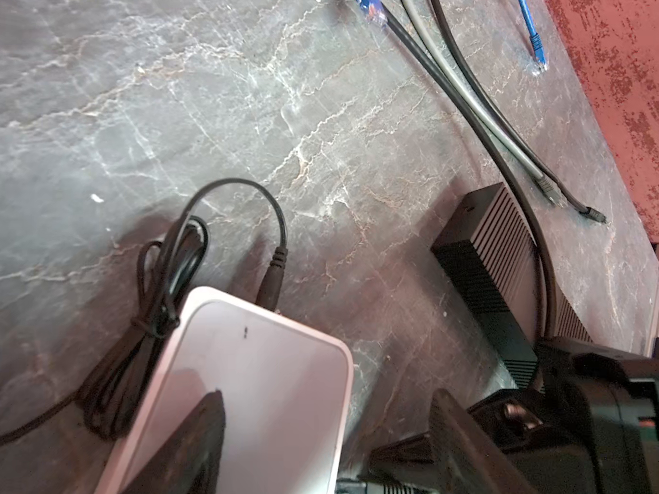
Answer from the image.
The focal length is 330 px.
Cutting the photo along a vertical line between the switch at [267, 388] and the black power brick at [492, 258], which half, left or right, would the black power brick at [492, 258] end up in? right
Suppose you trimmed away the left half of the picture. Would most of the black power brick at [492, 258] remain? yes
